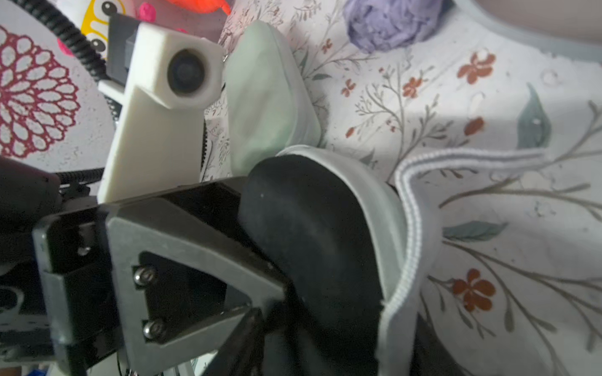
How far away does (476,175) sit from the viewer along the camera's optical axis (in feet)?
0.384

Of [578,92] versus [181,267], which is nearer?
[578,92]

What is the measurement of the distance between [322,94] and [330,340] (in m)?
0.184

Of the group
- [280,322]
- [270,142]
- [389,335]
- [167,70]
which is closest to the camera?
[389,335]

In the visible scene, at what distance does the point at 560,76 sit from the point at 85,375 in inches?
9.03

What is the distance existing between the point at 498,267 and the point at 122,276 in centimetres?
14.8

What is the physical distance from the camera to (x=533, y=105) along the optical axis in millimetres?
104

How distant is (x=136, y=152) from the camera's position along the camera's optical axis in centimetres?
14.3

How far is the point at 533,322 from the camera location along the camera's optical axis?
0.092m

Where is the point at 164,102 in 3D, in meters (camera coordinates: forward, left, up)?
(0.132, 0.060, 0.037)

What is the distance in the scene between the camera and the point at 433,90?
0.472 feet

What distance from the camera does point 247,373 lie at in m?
0.084

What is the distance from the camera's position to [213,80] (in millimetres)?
140

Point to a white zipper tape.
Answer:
[412, 222]

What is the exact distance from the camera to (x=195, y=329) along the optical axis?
0.399ft

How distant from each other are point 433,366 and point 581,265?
0.063 m

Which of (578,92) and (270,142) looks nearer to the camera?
(578,92)

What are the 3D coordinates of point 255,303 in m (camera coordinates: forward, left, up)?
(0.105, 0.015, -0.037)

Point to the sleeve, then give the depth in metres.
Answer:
(316, 250), 0.087 metres
